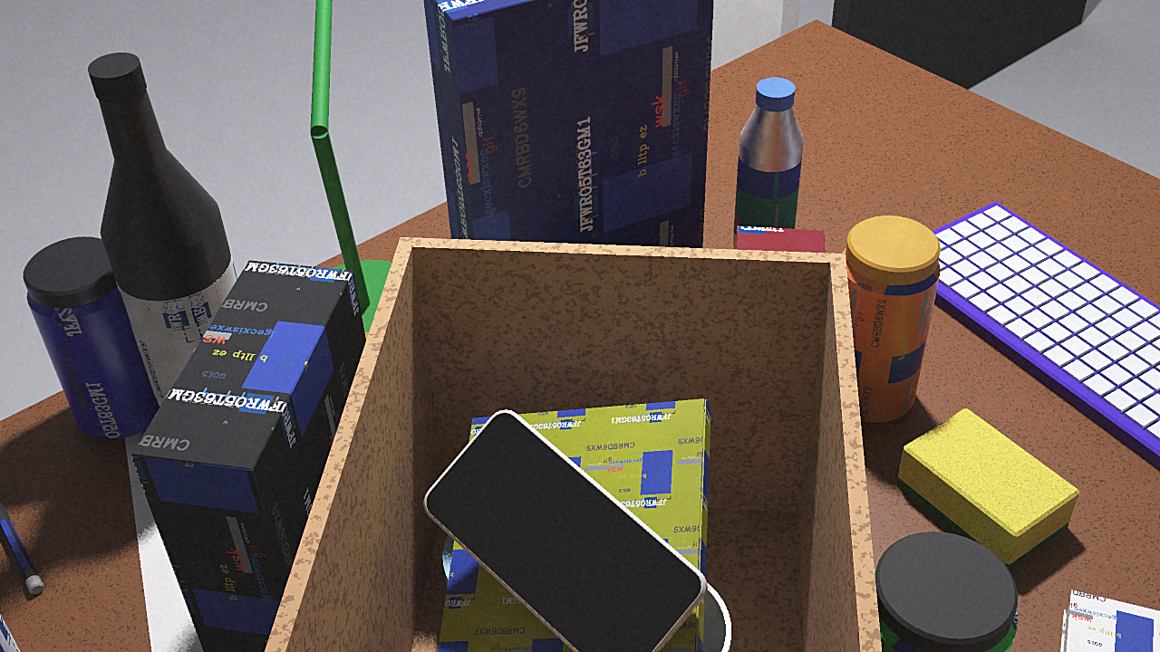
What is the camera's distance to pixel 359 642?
67.7 centimetres

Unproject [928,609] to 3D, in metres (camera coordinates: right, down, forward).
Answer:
(0.181, 0.148, 0.675)

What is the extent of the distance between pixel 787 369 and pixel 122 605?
0.454m

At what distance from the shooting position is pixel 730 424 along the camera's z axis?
2.732ft

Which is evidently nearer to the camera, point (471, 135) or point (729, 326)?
point (729, 326)

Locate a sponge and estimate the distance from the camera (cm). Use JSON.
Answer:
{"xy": [987, 487], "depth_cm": 84.9}

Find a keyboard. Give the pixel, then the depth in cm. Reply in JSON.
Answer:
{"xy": [1057, 320], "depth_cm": 100.6}

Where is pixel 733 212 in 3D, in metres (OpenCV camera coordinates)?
(0.136, -0.101, 1.147)

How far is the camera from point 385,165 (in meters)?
2.422

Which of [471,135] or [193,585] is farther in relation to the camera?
[471,135]

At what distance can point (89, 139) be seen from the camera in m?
2.516

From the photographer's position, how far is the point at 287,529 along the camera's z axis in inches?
27.51

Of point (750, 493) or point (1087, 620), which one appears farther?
point (750, 493)

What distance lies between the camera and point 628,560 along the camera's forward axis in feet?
2.140

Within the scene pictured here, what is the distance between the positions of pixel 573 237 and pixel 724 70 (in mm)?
401

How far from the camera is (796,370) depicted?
0.797 meters

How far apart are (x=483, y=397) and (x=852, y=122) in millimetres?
578

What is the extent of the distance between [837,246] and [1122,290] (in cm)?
22.7

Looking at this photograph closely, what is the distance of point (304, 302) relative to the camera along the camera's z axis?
739mm
